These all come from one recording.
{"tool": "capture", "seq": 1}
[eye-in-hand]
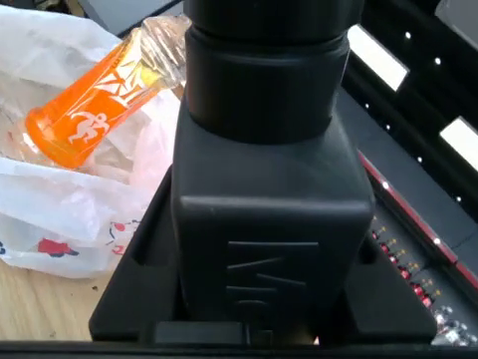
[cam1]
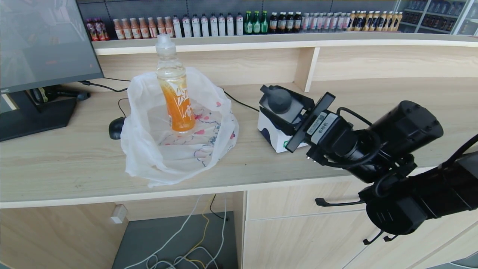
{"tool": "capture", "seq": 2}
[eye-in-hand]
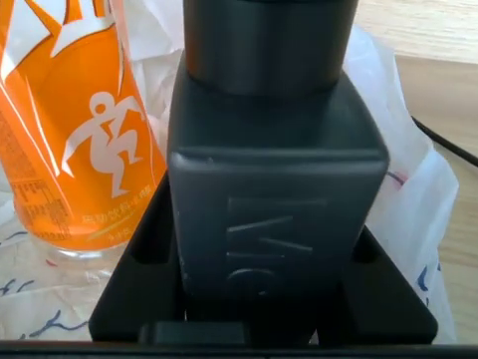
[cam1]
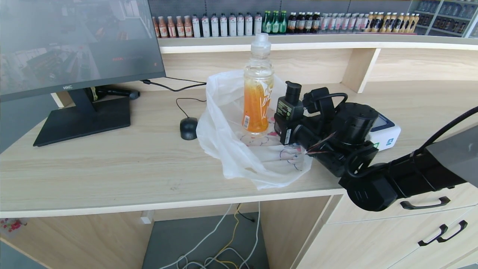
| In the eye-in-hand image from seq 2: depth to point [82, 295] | 0.13 m |
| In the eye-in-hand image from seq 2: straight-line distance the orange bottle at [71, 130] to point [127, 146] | 0.02 m |
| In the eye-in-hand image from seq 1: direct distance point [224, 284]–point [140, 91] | 0.25 m |
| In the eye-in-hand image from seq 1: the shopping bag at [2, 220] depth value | 0.18 m |
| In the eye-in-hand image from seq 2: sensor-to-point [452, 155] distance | 0.24 m |
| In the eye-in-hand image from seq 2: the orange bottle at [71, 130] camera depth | 0.09 m |
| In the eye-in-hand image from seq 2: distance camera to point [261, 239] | 0.06 m |
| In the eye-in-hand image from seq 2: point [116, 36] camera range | 0.09 m |
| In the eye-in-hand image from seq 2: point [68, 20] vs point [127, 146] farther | Point [127, 146] |
